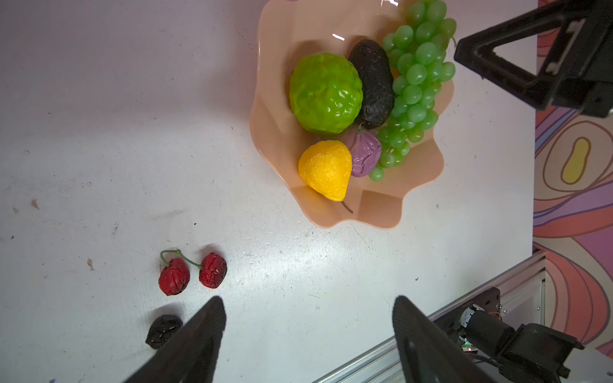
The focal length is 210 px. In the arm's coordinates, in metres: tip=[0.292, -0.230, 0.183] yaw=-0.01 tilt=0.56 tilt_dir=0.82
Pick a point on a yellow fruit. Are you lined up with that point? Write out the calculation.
Yellow fruit: at (326, 169)
Going straight down, the gripper lands at: (247, 225)
Error right in the image ~ 0.064 m
Error up in the image ~ 0.061 m
Image right, in the arm's axes = (cos(yaw), sin(yaw)) = (cos(-0.01), sin(-0.01)) = (1.000, -0.010)
Image up, in the arm's axes = (-sin(yaw), cos(yaw)) = (0.010, 1.000)
Move = error right * image right + error up * image up = 0.064 * (1.000, -0.010) + 0.061 * (0.010, 1.000) = (0.065, 0.060) m
New position = tip + move = (0.292, -0.230) + (0.065, 0.060) = (0.357, -0.170) m
Length of the move = sqrt(0.065**2 + 0.060**2) = 0.088 m
Lined up (within 0.02 m)? 0.088 >= 0.02, so no
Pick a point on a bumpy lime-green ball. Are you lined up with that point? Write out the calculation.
Bumpy lime-green ball: at (325, 93)
Going straight down, the gripper lands at: (247, 225)
Error right in the image ~ 0.062 m
Error up in the image ~ 0.127 m
Image right, in the arm's axes = (cos(yaw), sin(yaw)) = (cos(-0.01), sin(-0.01)) = (1.000, -0.010)
Image up, in the arm's axes = (-sin(yaw), cos(yaw)) = (0.010, 1.000)
Move = error right * image right + error up * image up = 0.062 * (1.000, -0.010) + 0.127 * (0.010, 1.000) = (0.063, 0.126) m
New position = tip + move = (0.292, -0.230) + (0.063, 0.126) = (0.355, -0.104) m
Length of the move = sqrt(0.063**2 + 0.126**2) = 0.141 m
Lined up (within 0.02 m)? 0.141 >= 0.02, so no
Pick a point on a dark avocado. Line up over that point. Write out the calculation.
Dark avocado: at (373, 83)
Going straight down, the gripper lands at: (247, 225)
Error right in the image ~ 0.126 m
Error up in the image ~ 0.148 m
Image right, in the arm's axes = (cos(yaw), sin(yaw)) = (cos(-0.01), sin(-0.01)) = (1.000, -0.010)
Image up, in the arm's axes = (-sin(yaw), cos(yaw)) = (0.010, 1.000)
Move = error right * image right + error up * image up = 0.126 * (1.000, -0.010) + 0.148 * (0.010, 1.000) = (0.127, 0.147) m
New position = tip + move = (0.292, -0.230) + (0.127, 0.147) = (0.419, -0.083) m
Length of the move = sqrt(0.127**2 + 0.147**2) = 0.194 m
Lined up to begin with (within 0.02 m)? 0.194 >= 0.02, so no
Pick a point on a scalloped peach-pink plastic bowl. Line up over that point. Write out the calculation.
Scalloped peach-pink plastic bowl: at (382, 212)
Going straight down, the gripper lands at: (247, 225)
Error right in the image ~ 0.149 m
Error up in the image ~ 0.012 m
Image right, in the arm's axes = (cos(yaw), sin(yaw)) = (cos(-0.01), sin(-0.01)) = (1.000, -0.010)
Image up, in the arm's axes = (-sin(yaw), cos(yaw)) = (0.010, 1.000)
Move = error right * image right + error up * image up = 0.149 * (1.000, -0.010) + 0.012 * (0.010, 1.000) = (0.149, 0.011) m
New position = tip + move = (0.292, -0.230) + (0.149, 0.011) = (0.441, -0.219) m
Length of the move = sqrt(0.149**2 + 0.011**2) = 0.149 m
Lined up to begin with (within 0.02 m)? 0.149 >= 0.02, so no
